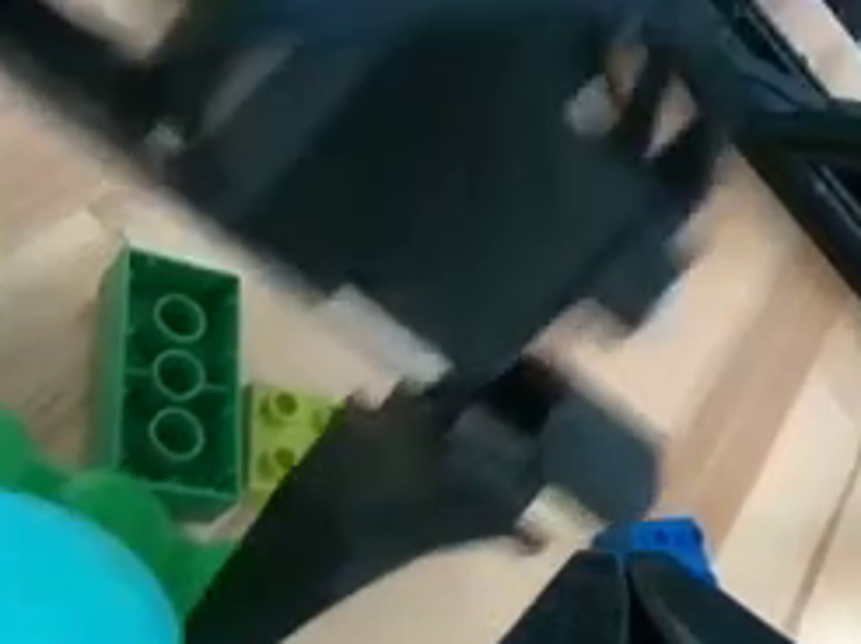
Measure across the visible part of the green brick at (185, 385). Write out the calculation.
Physical size ≈ 3.5 cm
Endpoints: (96, 385), (243, 385)
Size in the image = 243 - 96 = 147 px
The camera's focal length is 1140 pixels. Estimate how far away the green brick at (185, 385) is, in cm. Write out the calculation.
Depth = focal length × physical size / size in the image = 1140 × 3.5 / 147 = 27.1 cm
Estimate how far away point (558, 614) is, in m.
0.089
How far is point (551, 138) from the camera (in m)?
0.147
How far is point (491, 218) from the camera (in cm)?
15.0
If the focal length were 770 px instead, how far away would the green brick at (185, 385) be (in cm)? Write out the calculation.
Depth = focal length × physical size / size in the image = 770 × 3.5 / 147 = 18.3 cm
